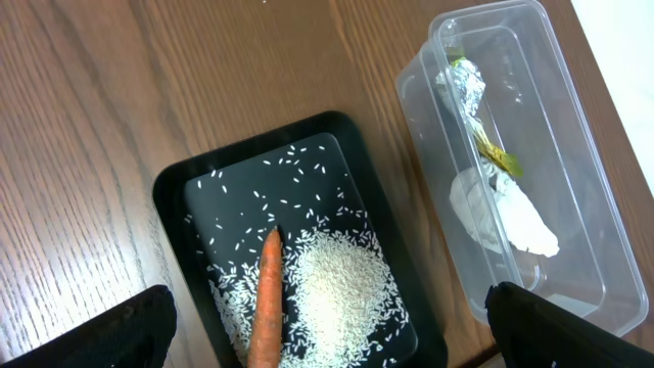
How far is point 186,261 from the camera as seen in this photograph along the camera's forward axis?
29.4 centimetres

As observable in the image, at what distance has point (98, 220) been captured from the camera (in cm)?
28.6

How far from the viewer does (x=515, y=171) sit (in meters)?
0.37

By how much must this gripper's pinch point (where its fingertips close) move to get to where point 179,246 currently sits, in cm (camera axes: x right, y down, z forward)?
(-13.2, 2.1, 19.8)

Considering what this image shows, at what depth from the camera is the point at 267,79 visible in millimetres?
336

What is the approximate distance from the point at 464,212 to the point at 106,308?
0.33 meters

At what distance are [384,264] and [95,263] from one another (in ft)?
0.88

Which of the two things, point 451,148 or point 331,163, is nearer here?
point 451,148

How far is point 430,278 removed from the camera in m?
0.36

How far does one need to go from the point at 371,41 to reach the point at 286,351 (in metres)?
0.34

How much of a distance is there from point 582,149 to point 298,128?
27.4 cm

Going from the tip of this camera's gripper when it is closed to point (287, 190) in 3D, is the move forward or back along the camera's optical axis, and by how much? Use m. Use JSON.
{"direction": "forward", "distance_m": 0.234}

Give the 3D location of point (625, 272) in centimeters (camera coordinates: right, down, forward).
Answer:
(28.0, 8.3, 31.0)

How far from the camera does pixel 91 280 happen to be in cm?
28.0

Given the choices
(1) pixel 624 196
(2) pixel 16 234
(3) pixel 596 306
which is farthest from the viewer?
(1) pixel 624 196

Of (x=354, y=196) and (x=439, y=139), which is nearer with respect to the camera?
(x=439, y=139)

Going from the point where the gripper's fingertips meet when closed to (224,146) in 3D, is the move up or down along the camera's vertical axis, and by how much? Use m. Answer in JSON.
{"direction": "up", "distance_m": 0.070}

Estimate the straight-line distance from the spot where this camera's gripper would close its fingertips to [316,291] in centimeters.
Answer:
24.1

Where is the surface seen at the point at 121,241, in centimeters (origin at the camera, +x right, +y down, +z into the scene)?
(-18.2, 5.0, 28.9)

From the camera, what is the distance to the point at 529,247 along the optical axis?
35.7 cm

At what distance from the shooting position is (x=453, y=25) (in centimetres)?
29.0

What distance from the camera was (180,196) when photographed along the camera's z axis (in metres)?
0.30

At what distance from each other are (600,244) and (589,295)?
5.7 centimetres

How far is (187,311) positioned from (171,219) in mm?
84

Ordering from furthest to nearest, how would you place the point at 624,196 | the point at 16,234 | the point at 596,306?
the point at 624,196
the point at 596,306
the point at 16,234

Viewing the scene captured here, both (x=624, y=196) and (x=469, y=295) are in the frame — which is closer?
(x=469, y=295)

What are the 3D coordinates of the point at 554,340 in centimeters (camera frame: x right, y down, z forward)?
(4.8, 3.3, 6.9)
